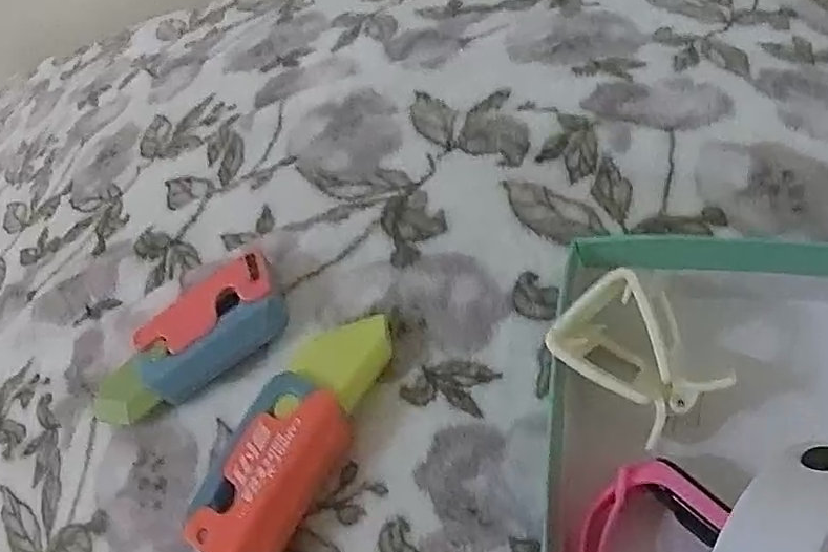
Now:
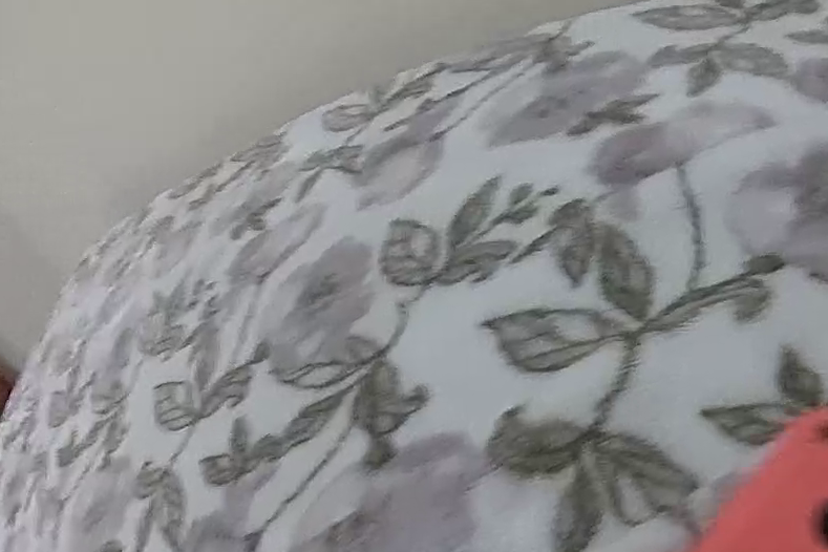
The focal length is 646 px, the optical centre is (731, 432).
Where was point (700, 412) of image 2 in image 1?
[220, 235]
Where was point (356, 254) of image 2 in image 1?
[132, 133]
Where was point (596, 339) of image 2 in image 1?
[201, 195]
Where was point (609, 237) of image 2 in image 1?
[233, 140]
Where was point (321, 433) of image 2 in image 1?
[80, 237]
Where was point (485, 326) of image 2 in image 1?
[165, 183]
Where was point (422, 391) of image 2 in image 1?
[127, 217]
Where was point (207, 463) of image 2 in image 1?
[23, 252]
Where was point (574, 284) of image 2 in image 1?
[210, 164]
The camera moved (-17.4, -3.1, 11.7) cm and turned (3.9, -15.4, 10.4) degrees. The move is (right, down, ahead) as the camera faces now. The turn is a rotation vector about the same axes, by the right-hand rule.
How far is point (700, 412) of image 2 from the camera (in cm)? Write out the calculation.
Same point in image 1: (220, 235)
Lens distortion: too large to triangulate
Depth: about 16.3 cm
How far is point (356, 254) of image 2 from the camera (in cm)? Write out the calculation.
Same point in image 1: (132, 133)
Lens distortion: too large to triangulate
Depth: about 23.2 cm
